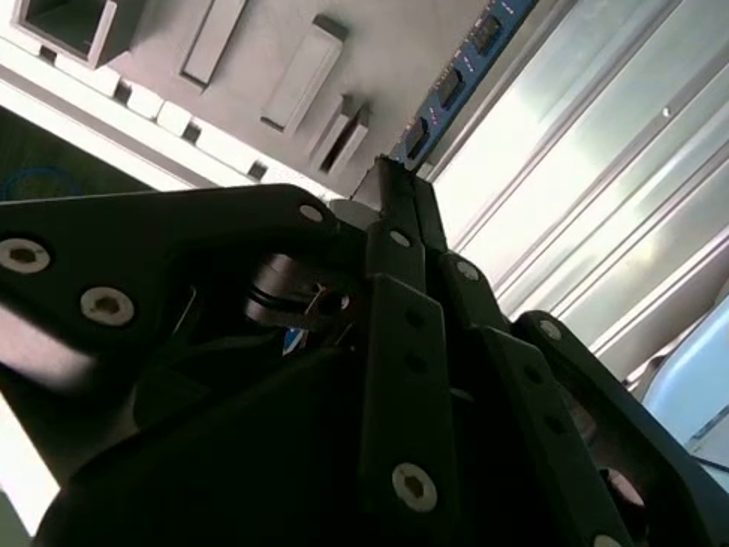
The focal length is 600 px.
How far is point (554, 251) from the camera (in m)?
0.342
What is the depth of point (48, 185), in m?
1.265
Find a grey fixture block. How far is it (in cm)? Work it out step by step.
Pixel: (318, 53)
Edges: (287, 66), (321, 85)
Apparent span = sqrt((321 - 287)**2 + (85 - 66)**2) = 39 px
True span ~ 1.8 cm
Distance = focal length * true span / apparent span = 600 * 1.8 / 39 = 27.7 cm
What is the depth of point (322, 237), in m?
0.109
